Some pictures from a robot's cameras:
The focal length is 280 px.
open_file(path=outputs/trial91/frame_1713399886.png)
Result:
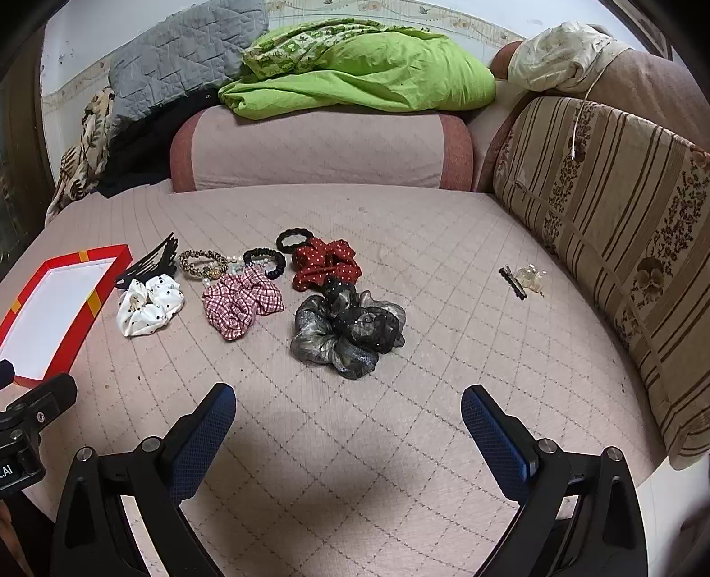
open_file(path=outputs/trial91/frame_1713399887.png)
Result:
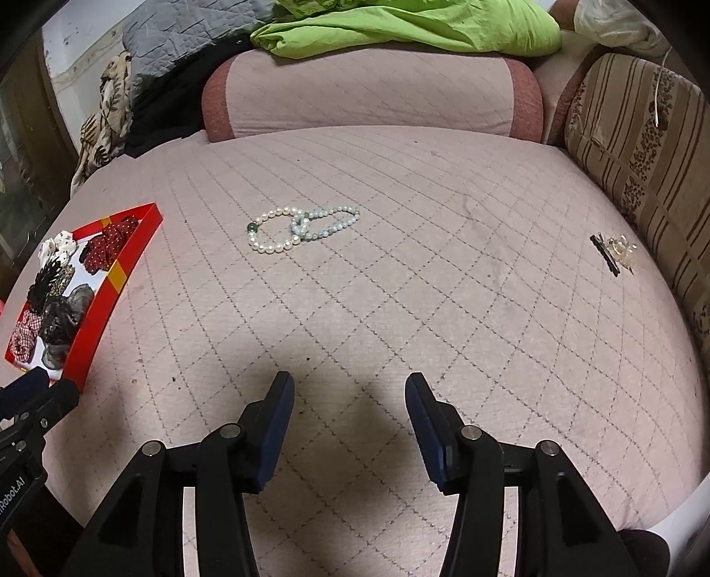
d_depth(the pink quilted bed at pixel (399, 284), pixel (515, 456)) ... 16.4 cm
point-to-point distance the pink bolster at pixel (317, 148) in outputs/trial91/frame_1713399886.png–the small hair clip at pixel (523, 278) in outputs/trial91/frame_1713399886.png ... 50.4 cm
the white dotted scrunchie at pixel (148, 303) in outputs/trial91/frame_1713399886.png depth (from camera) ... 25.1 cm
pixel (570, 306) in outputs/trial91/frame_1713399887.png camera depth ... 19.7 cm
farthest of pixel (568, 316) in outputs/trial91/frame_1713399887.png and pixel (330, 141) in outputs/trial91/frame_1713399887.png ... pixel (330, 141) in outputs/trial91/frame_1713399887.png
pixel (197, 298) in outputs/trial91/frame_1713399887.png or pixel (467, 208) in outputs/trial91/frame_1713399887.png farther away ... pixel (467, 208) in outputs/trial91/frame_1713399887.png
